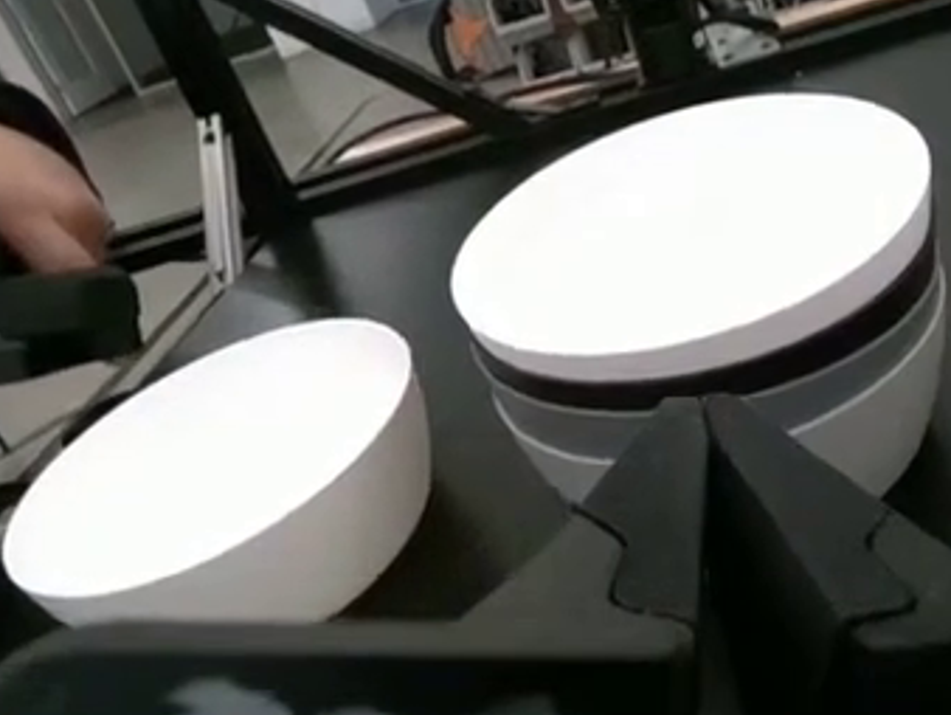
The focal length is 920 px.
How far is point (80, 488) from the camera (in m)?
0.343
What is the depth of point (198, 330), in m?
0.609
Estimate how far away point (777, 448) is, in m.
0.089
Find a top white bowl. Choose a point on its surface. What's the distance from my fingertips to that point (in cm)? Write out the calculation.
Where the fingertips would meet: at (698, 435), depth ≈ 10.9 cm
Top white bowl: at (713, 232), depth ≈ 27.1 cm
Forward = object depth - fingertip depth = 27.1 - 10.9 = 16.2 cm
Right of the fingertips ≈ 2.0 cm
Down from the fingertips ≈ -3.3 cm
Total distance = sqrt(forward^2 + right^2 + down^2) = sqrt(16.2^2 + 2.0^2 + (-3.3)^2) = 16.7 cm
